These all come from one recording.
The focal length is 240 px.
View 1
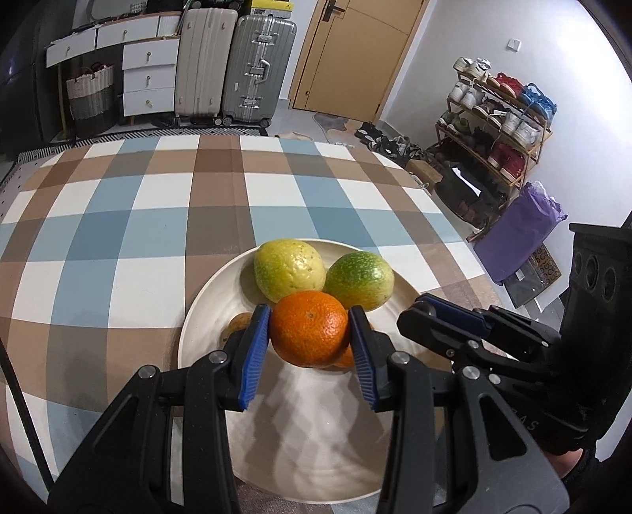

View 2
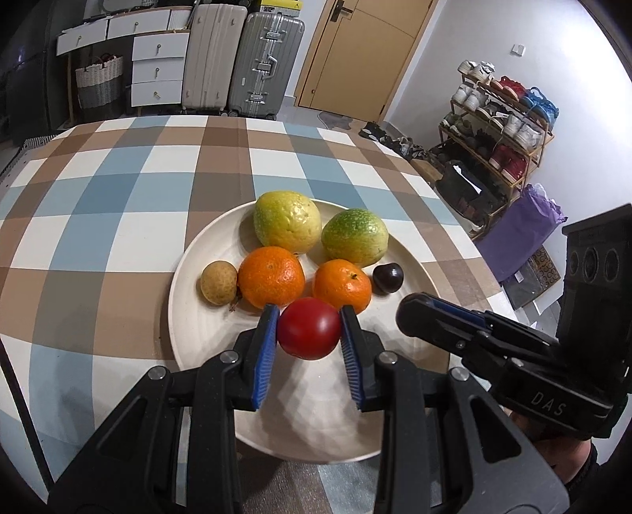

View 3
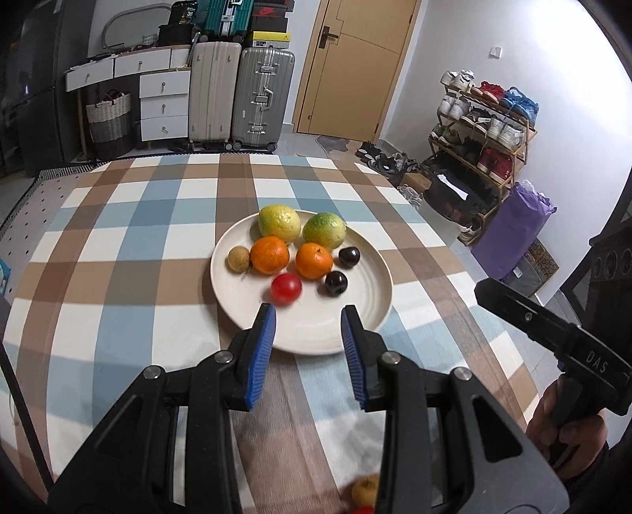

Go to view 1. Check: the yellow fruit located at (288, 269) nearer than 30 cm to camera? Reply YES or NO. YES
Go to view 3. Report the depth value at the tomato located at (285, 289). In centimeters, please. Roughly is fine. Approximately 23 cm.
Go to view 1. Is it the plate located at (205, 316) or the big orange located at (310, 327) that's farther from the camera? The plate sits farther back.
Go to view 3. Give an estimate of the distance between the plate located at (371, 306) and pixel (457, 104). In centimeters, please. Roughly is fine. 161 cm or so.
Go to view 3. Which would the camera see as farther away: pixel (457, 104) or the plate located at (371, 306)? Pixel (457, 104) is the farther one.
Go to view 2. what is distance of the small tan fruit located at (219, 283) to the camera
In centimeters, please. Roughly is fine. 14 cm or so.
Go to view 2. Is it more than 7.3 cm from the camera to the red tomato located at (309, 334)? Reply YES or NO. YES
